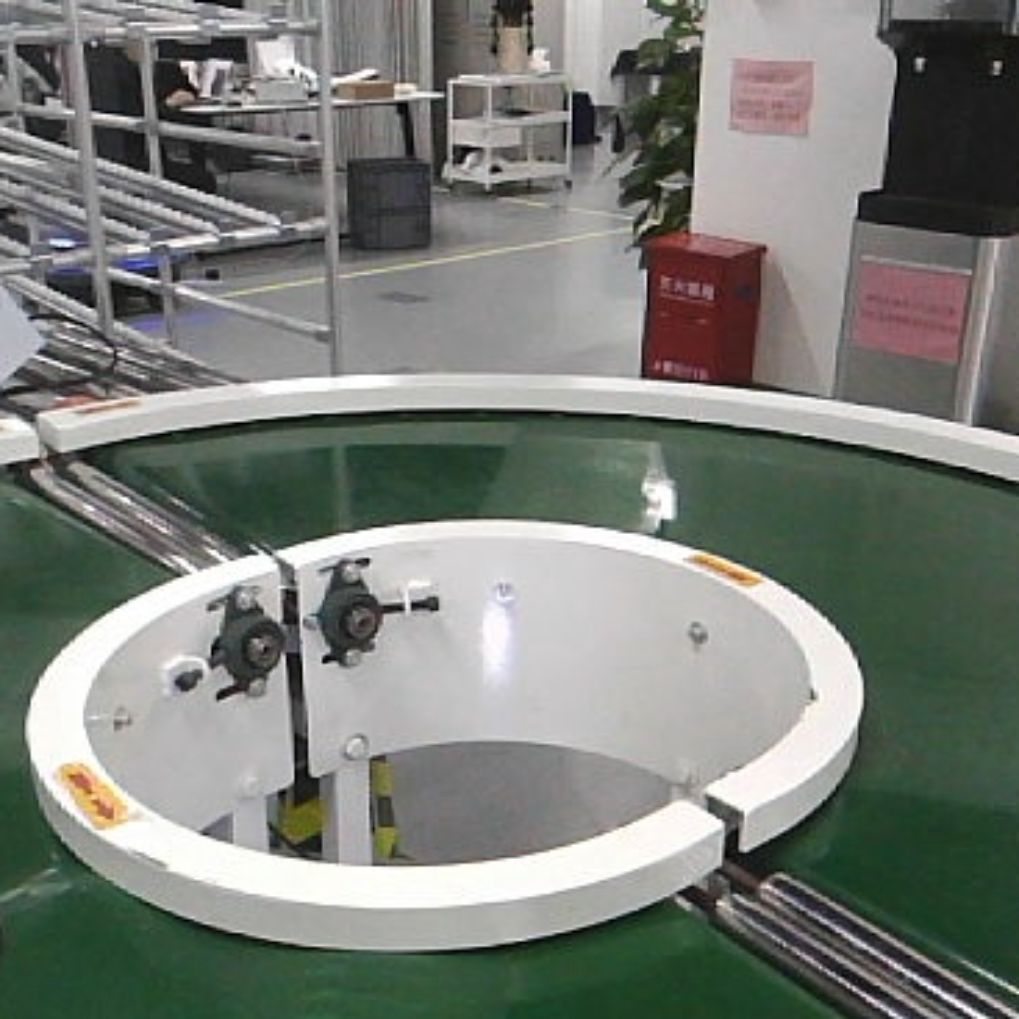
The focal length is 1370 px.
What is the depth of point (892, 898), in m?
0.88
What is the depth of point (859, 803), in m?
0.96
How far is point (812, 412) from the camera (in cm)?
168.9
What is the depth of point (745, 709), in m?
1.22
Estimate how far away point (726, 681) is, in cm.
123.2
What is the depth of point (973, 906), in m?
0.86
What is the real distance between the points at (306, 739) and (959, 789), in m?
0.62
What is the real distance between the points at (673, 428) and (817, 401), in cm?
18.5
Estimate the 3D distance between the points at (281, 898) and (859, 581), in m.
0.72
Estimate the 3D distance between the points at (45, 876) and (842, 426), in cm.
115.1
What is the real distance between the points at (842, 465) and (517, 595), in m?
0.56
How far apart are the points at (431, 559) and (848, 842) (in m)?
0.54
